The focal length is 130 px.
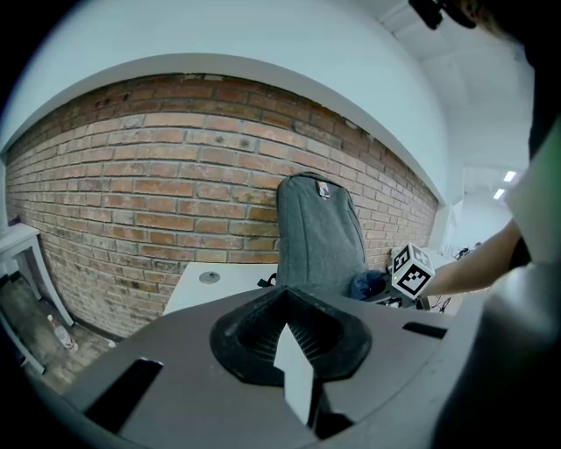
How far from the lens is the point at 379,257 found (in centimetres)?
82.0

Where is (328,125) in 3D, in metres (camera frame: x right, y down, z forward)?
(0.194, -0.417, 0.476)

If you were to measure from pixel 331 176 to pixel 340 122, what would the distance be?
26.7cm

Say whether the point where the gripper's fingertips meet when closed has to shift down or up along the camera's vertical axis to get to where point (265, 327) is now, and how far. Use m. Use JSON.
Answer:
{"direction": "down", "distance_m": 0.019}

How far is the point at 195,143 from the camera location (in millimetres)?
349

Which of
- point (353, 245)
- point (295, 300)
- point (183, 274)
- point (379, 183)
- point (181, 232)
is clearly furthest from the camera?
point (379, 183)

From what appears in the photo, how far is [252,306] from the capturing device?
0.241 ft

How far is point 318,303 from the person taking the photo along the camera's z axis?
7.6 centimetres

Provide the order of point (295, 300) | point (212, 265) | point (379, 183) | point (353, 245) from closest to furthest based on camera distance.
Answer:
1. point (295, 300)
2. point (353, 245)
3. point (212, 265)
4. point (379, 183)

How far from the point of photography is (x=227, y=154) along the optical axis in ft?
1.29

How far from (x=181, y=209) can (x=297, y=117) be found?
541 millimetres

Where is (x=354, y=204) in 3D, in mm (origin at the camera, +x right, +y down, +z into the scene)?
(362, -92, 620)

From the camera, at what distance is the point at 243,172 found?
1.390 feet

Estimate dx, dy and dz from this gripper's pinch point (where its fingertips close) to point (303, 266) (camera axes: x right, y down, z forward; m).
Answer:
(0.036, 0.040, 0.165)

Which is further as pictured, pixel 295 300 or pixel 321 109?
pixel 321 109

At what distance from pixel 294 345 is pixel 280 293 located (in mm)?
230

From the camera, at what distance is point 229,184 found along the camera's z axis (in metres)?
0.42

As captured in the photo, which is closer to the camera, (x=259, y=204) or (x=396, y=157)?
(x=259, y=204)

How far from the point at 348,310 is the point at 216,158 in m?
0.49

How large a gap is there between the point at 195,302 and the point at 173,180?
380 millimetres

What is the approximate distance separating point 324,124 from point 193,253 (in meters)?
0.73

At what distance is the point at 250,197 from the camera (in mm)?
452

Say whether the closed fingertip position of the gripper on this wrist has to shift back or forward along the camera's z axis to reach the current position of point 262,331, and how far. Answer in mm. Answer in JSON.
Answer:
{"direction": "back", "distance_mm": 37}

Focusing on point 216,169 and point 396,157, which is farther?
point 396,157

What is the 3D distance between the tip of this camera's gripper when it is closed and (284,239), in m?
0.20

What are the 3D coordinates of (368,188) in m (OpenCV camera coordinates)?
(0.463, -0.184, 0.632)

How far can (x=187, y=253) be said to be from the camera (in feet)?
1.37
